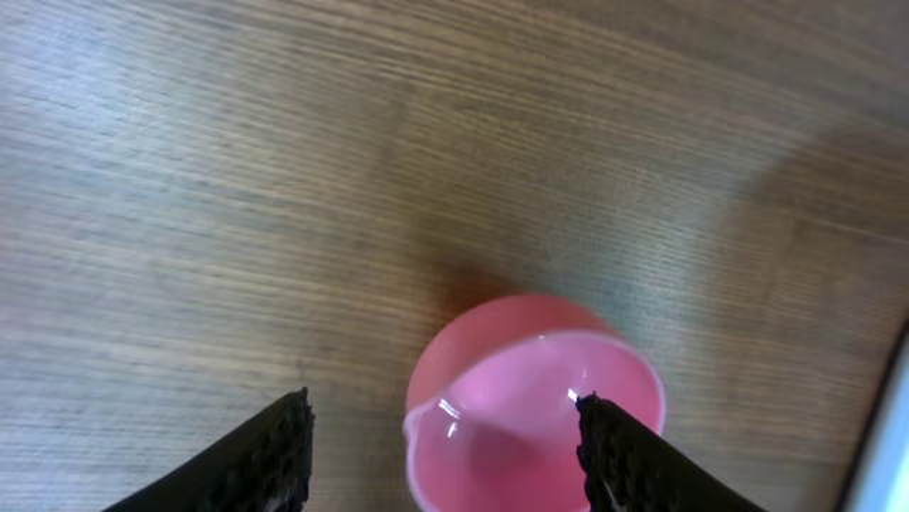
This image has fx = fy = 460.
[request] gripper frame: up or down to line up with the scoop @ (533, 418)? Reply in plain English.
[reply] To aim directly at the scoop @ (533, 418), the end effector must shift, in its own frame, down.
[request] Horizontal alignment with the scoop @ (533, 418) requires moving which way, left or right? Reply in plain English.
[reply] For alignment with the scoop @ (533, 418), the direction of travel is right.
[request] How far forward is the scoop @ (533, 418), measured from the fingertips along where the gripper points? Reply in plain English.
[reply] Depth-wise, along the approach, the scoop @ (533, 418) lies in front of the fingers by 1.7 inches.
